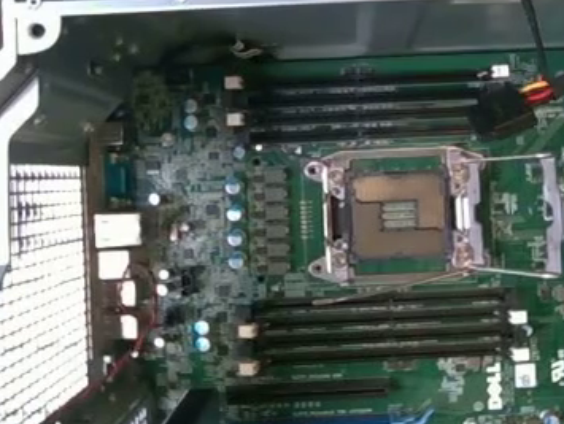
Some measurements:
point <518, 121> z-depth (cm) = 21
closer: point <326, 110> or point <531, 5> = point <531, 5>
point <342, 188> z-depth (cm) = 36
